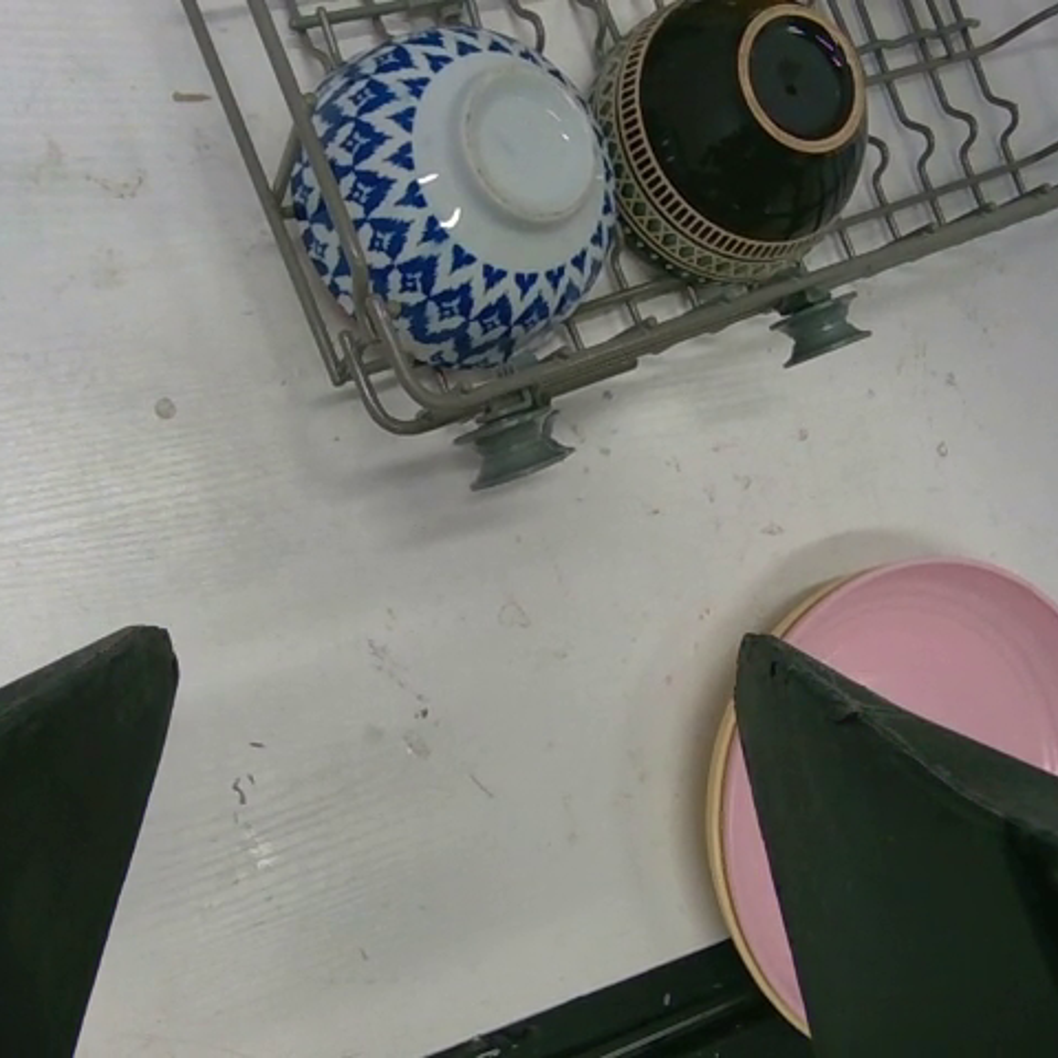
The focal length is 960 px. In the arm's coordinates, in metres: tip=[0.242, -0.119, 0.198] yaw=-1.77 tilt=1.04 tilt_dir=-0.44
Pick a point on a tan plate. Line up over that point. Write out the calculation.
Tan plate: at (816, 596)
Spot straight below the gripper: (269, 643)
Gap right in the picture ~ 0.205 m
Gap up in the picture ~ 0.018 m
Picture right, in the arm's axes = (cos(yaw), sin(yaw)) = (cos(-1.77), sin(-1.77)) = (-0.198, -0.980)
Picture up, in the arm's axes = (-sin(yaw), cos(yaw)) = (0.980, -0.198)
Move = gap right * picture right + gap up * picture up = 0.205 * (-0.198, -0.980) + 0.018 * (0.980, -0.198) = (-0.023, -0.204) m
New position = tip + move = (0.242, -0.119) + (-0.023, -0.204) = (0.219, -0.323) m
Distance to move = sqrt((-0.023)**2 + (-0.204)**2) = 0.205 m
Lined up before moving (within 0.02 m)? 0.205 >= 0.02, so no
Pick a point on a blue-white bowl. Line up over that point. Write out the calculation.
Blue-white bowl: at (452, 122)
Spot straight below the gripper: (269, 643)
Gap right in the picture ~ 0.039 m
Gap up in the picture ~ 0.156 m
Picture right, in the arm's axes = (cos(yaw), sin(yaw)) = (cos(-1.77), sin(-1.77)) = (-0.198, -0.980)
Picture up, in the arm's axes = (-sin(yaw), cos(yaw)) = (0.980, -0.198)
Move = gap right * picture right + gap up * picture up = 0.039 * (-0.198, -0.980) + 0.156 * (0.980, -0.198) = (0.145, -0.069) m
New position = tip + move = (0.242, -0.119) + (0.145, -0.069) = (0.387, -0.188) m
Distance to move = sqrt(0.145**2 + (-0.069)**2) = 0.161 m
Lined up before moving (within 0.02 m)? 0.161 >= 0.02, so no
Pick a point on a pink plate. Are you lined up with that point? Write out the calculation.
Pink plate: at (940, 629)
Spot straight below the gripper: (269, 643)
Gap right in the picture ~ 0.279 m
Gap up in the picture ~ 0.006 m
Picture right, in the arm's axes = (cos(yaw), sin(yaw)) = (cos(-1.77), sin(-1.77)) = (-0.198, -0.980)
Picture up, in the arm's axes = (-sin(yaw), cos(yaw)) = (0.980, -0.198)
Move = gap right * picture right + gap up * picture up = 0.279 * (-0.198, -0.980) + 0.006 * (0.980, -0.198) = (-0.049, -0.275) m
New position = tip + move = (0.242, -0.119) + (-0.049, -0.275) = (0.193, -0.394) m
Distance to move = sqrt((-0.049)**2 + (-0.275)**2) = 0.279 m
Lined up (within 0.02 m)? 0.279 >= 0.02, so no
